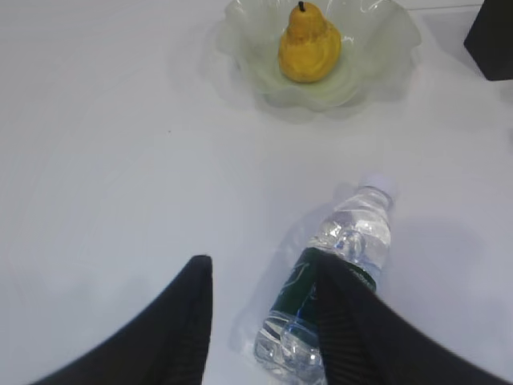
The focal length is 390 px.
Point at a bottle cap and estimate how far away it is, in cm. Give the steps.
Location: (378, 180)
Edges: (365, 177), (397, 192)
Apparent span = √((397 - 365)² + (192 - 177)²) = 35 px
Physical span ≈ 2.9 cm
Distance = focal length · physical span / apparent span = 390 · 2.9 / 35 = 32.3 cm
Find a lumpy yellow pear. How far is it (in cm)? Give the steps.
Location: (310, 43)
Edges: (283, 34), (338, 56)
Apparent span = √((338 - 283)² + (56 - 34)²) = 59 px
Physical span ≈ 6.5 cm
Distance = focal length · physical span / apparent span = 390 · 6.5 / 59 = 43.0 cm
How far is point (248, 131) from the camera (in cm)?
42.0
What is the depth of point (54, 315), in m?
0.311
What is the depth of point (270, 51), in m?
0.484
